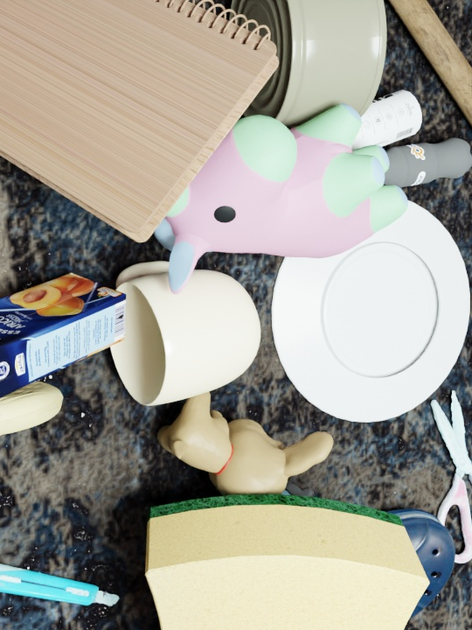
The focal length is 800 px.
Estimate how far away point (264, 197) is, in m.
0.558
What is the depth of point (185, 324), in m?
0.583
